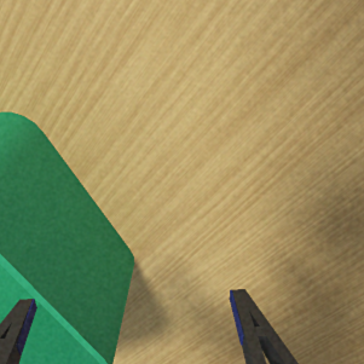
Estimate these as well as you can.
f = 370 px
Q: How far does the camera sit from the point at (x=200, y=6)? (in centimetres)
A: 17.4 cm.
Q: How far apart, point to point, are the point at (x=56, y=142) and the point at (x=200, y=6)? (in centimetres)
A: 10.2 cm.
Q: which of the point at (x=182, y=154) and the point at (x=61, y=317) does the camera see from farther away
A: The point at (x=182, y=154).
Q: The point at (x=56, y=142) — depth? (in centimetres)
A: 20.9 cm.
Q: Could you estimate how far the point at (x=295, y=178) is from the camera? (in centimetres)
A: 21.5 cm.
